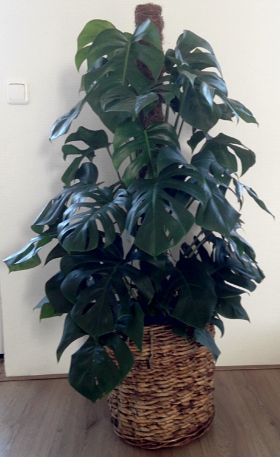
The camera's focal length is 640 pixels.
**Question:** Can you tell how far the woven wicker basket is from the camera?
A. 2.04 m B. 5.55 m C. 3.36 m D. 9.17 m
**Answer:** A.

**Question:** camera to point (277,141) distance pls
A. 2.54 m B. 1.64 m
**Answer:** A.

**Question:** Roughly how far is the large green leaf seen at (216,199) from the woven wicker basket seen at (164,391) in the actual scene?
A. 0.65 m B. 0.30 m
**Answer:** A.

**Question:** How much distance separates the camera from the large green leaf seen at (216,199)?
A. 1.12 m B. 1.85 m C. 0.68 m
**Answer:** B.

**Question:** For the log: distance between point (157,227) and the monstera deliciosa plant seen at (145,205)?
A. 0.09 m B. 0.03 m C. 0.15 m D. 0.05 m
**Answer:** A.

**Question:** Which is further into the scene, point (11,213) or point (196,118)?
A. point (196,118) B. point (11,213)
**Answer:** B.

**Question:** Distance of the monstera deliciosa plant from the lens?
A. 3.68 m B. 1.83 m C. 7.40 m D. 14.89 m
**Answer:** B.

